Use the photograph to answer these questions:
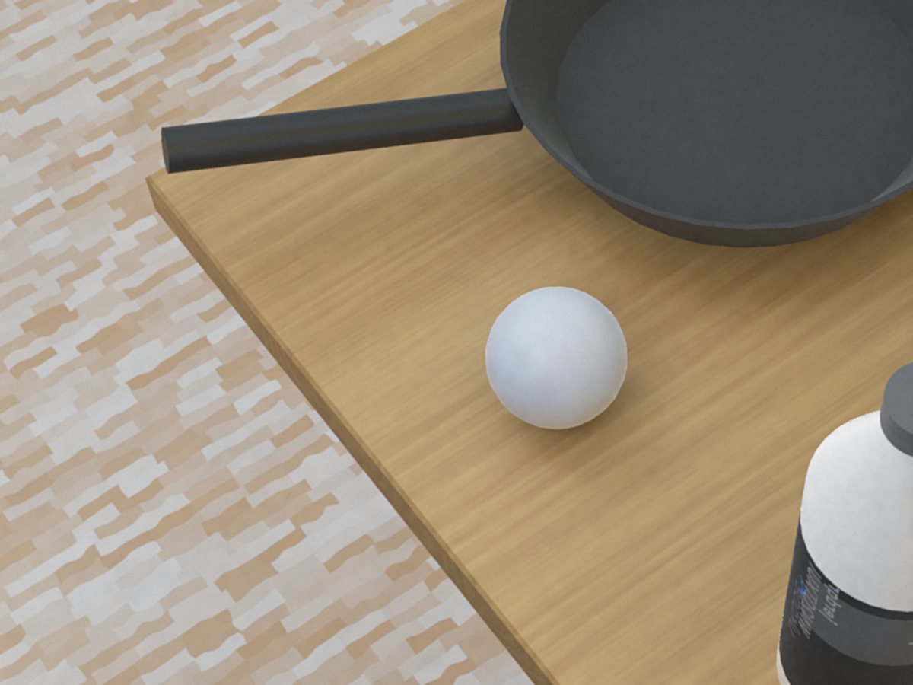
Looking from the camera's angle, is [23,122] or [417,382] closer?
[417,382]

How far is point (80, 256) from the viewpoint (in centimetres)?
187.7

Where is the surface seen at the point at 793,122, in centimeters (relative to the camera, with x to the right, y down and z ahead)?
(16.8, -10.9, 92.6)

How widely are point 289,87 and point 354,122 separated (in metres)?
1.133

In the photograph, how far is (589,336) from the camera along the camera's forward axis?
2.610 feet

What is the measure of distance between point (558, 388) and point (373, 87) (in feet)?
0.801

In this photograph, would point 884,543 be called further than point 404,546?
No

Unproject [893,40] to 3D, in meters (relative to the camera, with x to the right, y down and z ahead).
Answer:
(0.224, -0.154, 0.952)

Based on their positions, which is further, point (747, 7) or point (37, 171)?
point (37, 171)

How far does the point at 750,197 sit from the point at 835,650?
0.926 ft

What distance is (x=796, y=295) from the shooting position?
871 mm

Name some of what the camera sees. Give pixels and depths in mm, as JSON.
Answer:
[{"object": "ball", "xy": [556, 358], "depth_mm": 791}]

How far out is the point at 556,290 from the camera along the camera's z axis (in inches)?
31.98

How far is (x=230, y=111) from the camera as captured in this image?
1974mm

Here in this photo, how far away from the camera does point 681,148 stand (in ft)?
3.024

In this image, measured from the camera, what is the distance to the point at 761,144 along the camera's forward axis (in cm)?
91.9

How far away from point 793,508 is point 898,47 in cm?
27.6

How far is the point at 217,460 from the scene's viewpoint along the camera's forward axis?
1.728 metres
